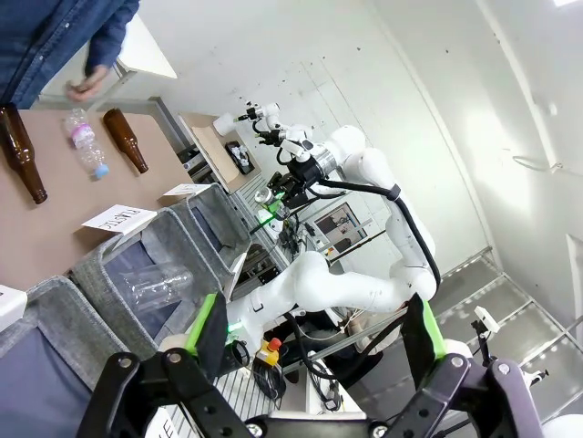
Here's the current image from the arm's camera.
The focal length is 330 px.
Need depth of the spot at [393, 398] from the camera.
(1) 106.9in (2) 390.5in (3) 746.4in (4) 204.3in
1
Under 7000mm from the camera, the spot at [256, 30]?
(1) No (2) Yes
2
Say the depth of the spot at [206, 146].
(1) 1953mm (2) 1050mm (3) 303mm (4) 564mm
1
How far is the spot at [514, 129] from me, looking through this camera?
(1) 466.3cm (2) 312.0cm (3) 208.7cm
3
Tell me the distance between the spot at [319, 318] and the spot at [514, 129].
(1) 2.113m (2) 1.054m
1
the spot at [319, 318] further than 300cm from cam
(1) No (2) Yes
1
